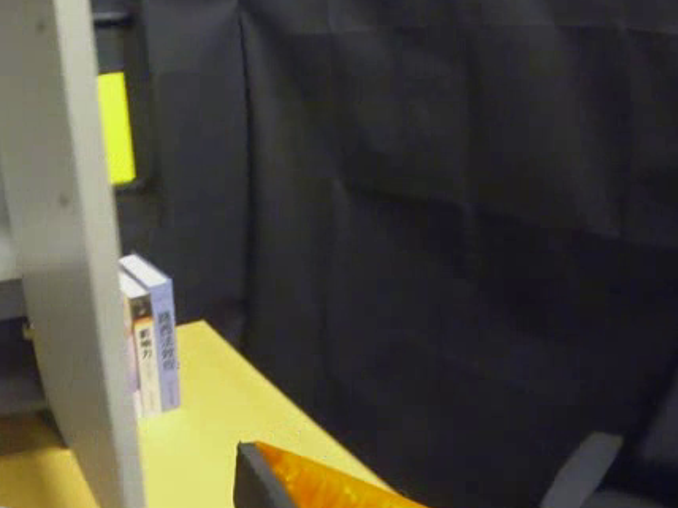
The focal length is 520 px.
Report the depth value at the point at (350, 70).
Approx. 91.6cm.
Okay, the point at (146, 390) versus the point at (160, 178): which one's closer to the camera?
The point at (146, 390).
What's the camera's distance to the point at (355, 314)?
Approx. 104.3cm.
